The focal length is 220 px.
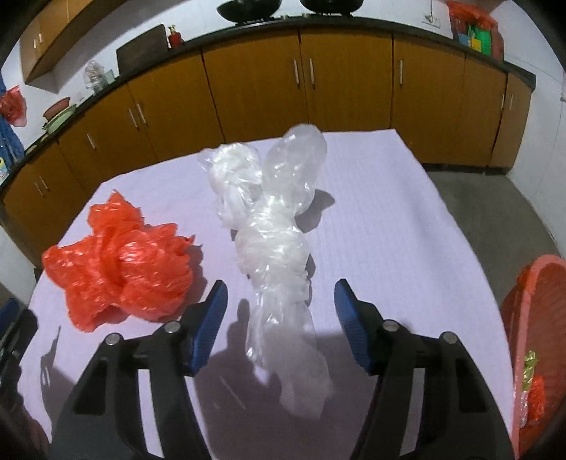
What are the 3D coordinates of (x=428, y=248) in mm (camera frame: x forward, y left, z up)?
(147, -119, -14)

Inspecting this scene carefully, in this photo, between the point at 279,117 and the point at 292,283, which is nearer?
the point at 292,283

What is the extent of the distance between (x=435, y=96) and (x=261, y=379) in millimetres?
1150

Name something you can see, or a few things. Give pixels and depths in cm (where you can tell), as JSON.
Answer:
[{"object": "red basket", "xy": [513, 318]}, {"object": "long clear plastic bag", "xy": [276, 248]}, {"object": "red bags", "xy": [124, 272], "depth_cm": 11.8}]

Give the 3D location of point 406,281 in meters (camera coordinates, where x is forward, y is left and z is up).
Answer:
(0.137, -0.091, -0.036)

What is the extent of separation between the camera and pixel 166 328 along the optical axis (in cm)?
7.1

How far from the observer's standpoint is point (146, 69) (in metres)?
0.598

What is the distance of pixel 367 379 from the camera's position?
3.93 inches

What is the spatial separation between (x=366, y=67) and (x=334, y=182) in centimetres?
77.6

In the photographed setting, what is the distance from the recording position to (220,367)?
118 mm

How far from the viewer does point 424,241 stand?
0.152 meters

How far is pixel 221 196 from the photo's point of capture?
18.7 cm

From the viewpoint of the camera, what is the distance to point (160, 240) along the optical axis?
0.134 meters

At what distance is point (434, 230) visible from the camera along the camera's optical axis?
0.152 metres

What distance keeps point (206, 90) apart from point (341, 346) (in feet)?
3.124

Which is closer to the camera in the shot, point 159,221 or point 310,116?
point 159,221

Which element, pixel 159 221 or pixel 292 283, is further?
pixel 159 221

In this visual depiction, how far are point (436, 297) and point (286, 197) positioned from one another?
133mm
